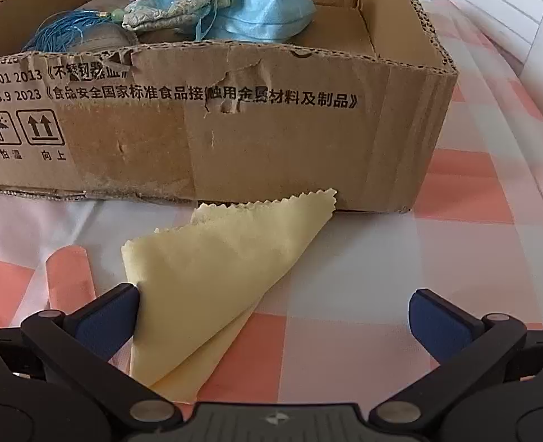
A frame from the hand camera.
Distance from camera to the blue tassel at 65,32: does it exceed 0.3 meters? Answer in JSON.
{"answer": false}

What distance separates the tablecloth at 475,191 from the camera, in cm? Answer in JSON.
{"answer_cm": 20.4}

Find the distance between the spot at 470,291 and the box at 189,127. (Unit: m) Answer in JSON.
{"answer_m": 0.135}

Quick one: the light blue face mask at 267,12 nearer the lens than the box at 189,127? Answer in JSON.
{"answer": false}

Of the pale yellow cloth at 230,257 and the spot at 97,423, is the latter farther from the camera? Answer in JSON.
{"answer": false}

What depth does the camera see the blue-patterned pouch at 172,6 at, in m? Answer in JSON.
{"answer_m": 0.225}

